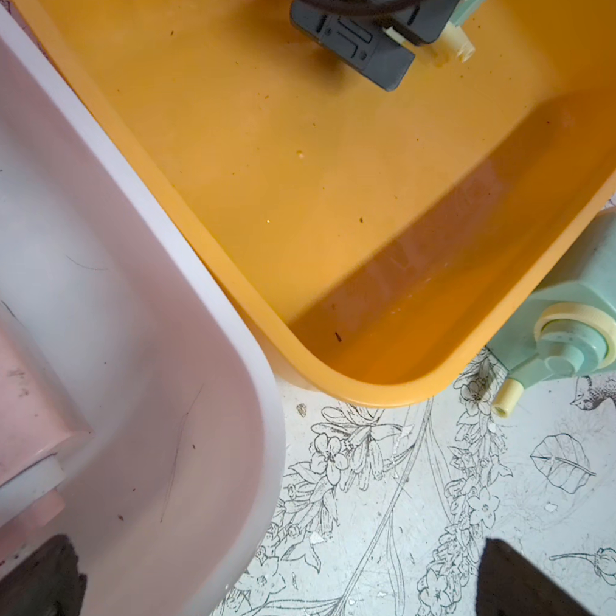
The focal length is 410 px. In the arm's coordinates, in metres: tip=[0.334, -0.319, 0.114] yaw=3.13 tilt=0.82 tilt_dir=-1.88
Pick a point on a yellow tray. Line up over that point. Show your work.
Yellow tray: at (377, 218)
Going straight down, the gripper lands at: (250, 539)
Gap right in the picture ≈ 0.090 m
Gap up in the picture ≈ 0.152 m
Picture right, in the arm's axes = (cos(yaw), sin(yaw)) = (cos(3.13), sin(3.13)) = (-1.000, 0.012)
Picture up, in the arm's axes = (-sin(yaw), cos(yaw)) = (-0.012, -1.000)
Move = gap right · picture right + gap up · picture up = 0.090 · (-1.000, 0.012) + 0.152 · (-0.012, -1.000) = (-0.092, -0.151) m
Target = tip + move = (0.334, -0.319) + (-0.092, -0.151) = (0.242, -0.470) m
Length of the move = √((-0.092)² + (-0.151)²) = 0.177 m
Lined up before the move (within 0.02 m)? 0.177 ≥ 0.02, so no
